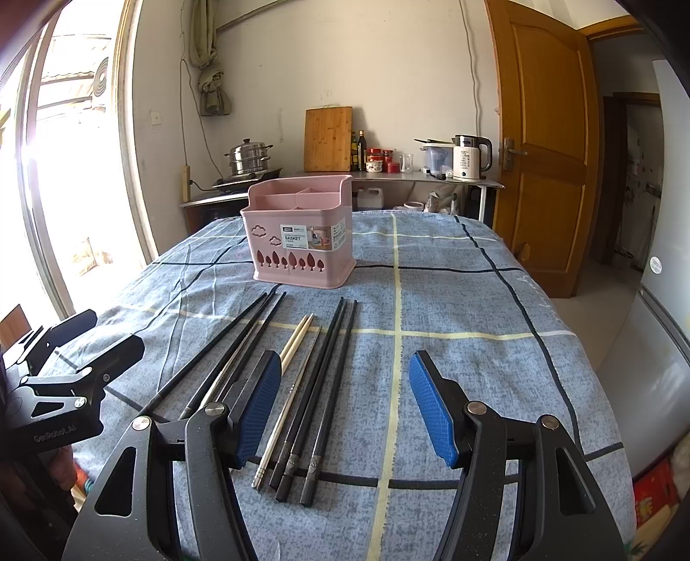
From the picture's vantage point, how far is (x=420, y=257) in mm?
419

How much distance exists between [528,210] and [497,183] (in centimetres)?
29.1

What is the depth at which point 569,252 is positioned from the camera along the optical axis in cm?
124.7

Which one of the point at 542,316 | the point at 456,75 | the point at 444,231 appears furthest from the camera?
the point at 456,75

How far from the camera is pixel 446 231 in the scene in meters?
0.525

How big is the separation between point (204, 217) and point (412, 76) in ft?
5.257

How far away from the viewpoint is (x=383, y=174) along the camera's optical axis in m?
1.375

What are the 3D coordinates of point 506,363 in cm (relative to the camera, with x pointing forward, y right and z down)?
(21.3, 15.6, 7.0)

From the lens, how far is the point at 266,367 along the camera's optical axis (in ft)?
0.328

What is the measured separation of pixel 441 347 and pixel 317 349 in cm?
12.3

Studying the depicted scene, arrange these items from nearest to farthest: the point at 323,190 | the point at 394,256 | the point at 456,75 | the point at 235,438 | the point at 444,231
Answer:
the point at 235,438 < the point at 323,190 < the point at 394,256 < the point at 444,231 < the point at 456,75

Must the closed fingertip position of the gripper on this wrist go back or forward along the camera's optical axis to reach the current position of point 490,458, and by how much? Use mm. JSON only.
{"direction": "back", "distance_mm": 78}

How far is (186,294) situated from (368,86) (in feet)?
5.343

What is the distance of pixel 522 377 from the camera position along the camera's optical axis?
0.194 meters

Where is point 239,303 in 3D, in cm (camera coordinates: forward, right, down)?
(33.3, -13.8, 1.8)

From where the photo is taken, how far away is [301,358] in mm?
246

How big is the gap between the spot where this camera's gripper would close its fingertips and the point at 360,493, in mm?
93

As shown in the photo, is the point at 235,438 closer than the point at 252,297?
Yes

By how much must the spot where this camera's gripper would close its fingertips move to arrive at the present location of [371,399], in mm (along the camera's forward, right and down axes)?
(71, 21, 51)

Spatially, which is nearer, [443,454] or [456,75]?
[443,454]

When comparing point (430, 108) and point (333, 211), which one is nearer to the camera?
point (333, 211)

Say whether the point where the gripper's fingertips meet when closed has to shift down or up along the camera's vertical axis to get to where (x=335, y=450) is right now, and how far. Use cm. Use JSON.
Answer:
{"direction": "down", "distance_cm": 7.6}

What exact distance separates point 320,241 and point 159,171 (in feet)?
4.674

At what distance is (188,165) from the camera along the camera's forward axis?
1334 mm

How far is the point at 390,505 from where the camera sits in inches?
4.83

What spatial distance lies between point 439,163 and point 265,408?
5.017ft

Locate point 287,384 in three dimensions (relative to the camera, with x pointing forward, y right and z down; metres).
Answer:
(0.218, -0.049, 0.083)
